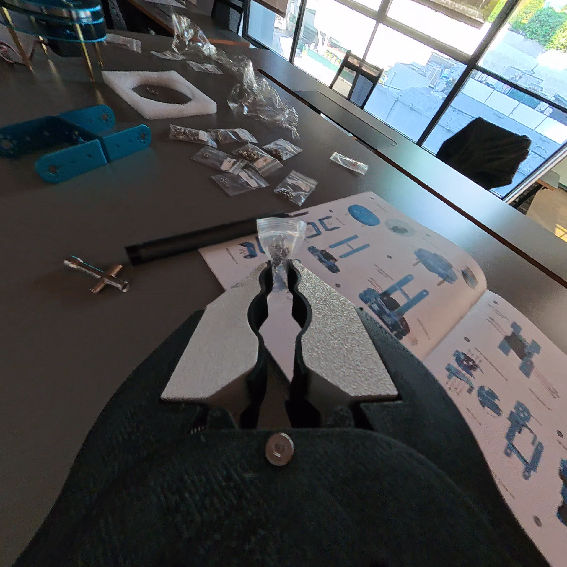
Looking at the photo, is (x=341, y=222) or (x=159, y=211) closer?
(x=159, y=211)

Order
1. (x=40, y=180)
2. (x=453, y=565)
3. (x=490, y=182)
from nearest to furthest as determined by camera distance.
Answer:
1. (x=453, y=565)
2. (x=40, y=180)
3. (x=490, y=182)

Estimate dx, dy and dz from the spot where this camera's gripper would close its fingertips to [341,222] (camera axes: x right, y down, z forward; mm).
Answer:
(75, -63, 147)

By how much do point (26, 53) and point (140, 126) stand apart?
26.6 centimetres

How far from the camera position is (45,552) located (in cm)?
4.1

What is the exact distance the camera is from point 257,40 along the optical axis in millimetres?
4015

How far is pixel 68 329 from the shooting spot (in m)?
0.157

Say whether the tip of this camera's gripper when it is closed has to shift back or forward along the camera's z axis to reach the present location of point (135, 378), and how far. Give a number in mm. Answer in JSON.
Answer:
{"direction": "back", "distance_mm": 84}

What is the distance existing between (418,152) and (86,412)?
2.214ft

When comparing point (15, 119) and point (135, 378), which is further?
point (15, 119)

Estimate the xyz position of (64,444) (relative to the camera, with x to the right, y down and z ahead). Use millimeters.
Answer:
(-115, 85, 125)

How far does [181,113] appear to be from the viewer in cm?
34.9

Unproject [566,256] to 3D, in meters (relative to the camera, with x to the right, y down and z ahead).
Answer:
(0.490, -0.046, 0.412)

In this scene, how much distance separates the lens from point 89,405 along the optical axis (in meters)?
0.137

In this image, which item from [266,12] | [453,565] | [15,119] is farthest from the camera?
[266,12]

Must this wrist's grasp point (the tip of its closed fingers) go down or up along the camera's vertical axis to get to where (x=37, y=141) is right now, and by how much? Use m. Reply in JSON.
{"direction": "up", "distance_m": 0.129}

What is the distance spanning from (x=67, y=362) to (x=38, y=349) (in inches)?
0.77

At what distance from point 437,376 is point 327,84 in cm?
452.6

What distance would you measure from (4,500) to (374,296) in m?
0.263

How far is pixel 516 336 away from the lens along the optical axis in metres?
0.257

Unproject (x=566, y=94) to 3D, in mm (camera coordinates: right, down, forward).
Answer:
(2508, -1673, 2110)

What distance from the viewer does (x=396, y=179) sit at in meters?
0.416

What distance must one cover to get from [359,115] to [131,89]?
47.9 cm

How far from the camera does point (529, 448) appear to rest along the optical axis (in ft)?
0.616

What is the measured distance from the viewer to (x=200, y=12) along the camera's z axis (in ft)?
8.417

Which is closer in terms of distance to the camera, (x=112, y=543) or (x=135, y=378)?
(x=112, y=543)

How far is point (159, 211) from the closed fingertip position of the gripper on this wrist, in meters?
0.160
